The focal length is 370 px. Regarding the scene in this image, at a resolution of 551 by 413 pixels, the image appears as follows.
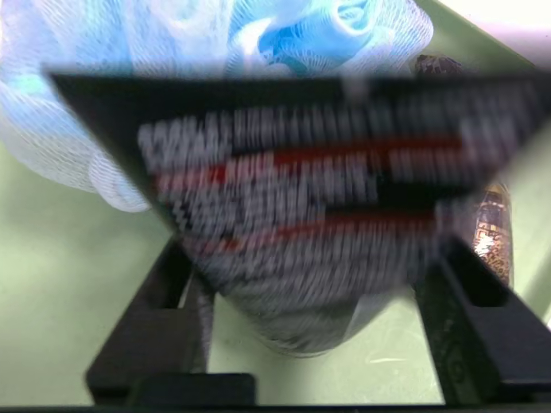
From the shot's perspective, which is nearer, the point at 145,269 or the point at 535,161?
the point at 145,269

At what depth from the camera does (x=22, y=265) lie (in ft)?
0.507

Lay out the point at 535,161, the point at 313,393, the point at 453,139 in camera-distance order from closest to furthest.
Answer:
the point at 453,139 < the point at 313,393 < the point at 535,161

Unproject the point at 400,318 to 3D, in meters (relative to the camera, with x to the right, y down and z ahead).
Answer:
(0.054, 0.048, 0.159)

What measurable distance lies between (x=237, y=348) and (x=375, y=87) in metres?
0.126

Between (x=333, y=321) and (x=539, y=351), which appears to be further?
(x=333, y=321)

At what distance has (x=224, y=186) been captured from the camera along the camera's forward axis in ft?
0.207

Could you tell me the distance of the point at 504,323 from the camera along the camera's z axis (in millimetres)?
78

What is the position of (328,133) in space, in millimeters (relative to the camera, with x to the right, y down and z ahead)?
(8, -11, 57)

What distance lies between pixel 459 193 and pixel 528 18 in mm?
255

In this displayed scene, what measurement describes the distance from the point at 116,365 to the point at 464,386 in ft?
0.242

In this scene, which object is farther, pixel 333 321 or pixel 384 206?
pixel 333 321

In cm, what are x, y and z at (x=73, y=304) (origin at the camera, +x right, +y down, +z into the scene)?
(-8.3, 4.0, 15.0)

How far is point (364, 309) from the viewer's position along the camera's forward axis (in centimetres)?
10.3

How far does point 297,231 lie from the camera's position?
0.237 feet

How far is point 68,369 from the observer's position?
0.141 meters

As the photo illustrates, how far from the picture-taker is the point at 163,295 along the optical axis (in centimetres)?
8.9

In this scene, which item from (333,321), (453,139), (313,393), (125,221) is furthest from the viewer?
(125,221)

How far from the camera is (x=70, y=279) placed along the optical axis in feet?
0.505

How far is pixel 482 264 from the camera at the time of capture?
9.5 cm

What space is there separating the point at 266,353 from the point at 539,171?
0.560ft

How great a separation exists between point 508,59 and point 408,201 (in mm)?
205
